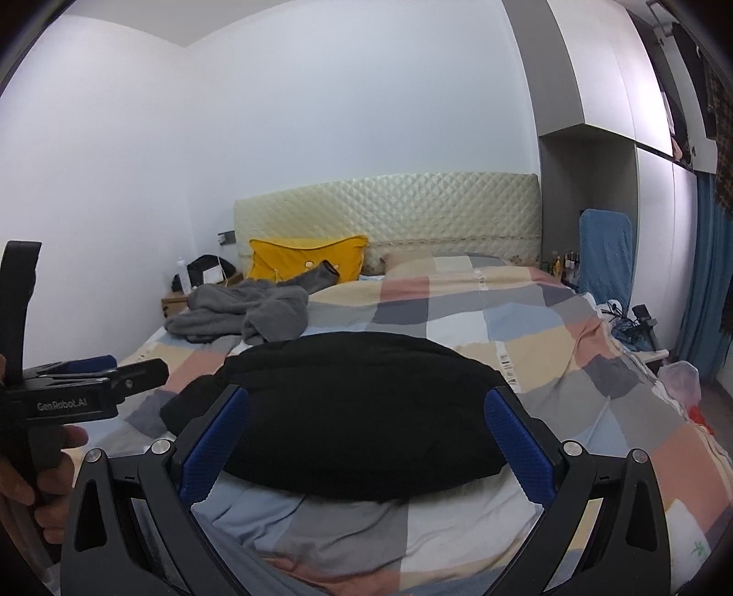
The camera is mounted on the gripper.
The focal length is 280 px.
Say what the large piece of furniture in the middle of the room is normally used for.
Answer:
Sleeping
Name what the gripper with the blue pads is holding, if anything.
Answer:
Nothing
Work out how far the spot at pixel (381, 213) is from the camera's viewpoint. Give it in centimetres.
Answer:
142
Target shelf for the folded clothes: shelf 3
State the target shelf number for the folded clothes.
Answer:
3
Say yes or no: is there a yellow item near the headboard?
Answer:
Yes
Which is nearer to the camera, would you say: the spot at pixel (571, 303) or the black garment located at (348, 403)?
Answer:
black garment located at (348, 403)
